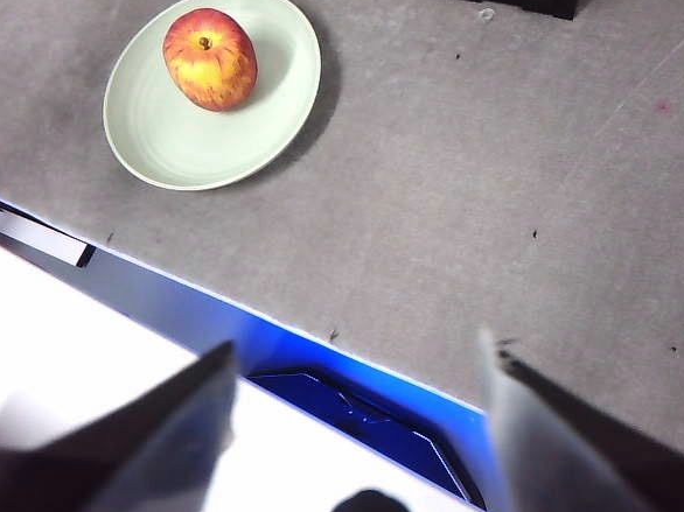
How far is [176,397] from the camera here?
0.319 ft

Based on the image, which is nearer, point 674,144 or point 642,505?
point 642,505

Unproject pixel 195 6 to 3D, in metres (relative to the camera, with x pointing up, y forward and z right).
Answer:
(0.229, 0.489, -0.134)

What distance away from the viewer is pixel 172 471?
0.308ft

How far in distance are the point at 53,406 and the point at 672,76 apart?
535 mm

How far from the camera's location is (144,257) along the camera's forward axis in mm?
445

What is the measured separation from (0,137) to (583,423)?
592 mm

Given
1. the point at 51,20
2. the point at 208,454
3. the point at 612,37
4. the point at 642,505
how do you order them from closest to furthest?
the point at 642,505 → the point at 208,454 → the point at 612,37 → the point at 51,20

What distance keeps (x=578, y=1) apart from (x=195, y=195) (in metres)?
0.351

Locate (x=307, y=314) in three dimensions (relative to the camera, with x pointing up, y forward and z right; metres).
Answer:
(-0.044, 0.396, -0.026)

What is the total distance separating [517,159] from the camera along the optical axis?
39.1 cm

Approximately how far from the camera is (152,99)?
1.581 ft

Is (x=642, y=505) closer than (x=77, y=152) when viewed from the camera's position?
Yes

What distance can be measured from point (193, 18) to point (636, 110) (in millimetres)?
344

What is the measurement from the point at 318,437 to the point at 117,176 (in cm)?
29.0

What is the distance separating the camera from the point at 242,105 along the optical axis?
18.34 inches

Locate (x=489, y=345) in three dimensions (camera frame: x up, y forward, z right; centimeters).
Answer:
(-6.2, 35.7, 10.1)

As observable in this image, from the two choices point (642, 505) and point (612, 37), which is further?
point (612, 37)

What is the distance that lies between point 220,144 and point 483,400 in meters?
0.298

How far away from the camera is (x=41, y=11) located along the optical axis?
1.859ft

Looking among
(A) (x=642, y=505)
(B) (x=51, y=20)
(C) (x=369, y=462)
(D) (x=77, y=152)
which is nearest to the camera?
(A) (x=642, y=505)

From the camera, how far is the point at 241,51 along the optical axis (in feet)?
1.365

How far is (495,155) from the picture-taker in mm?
396
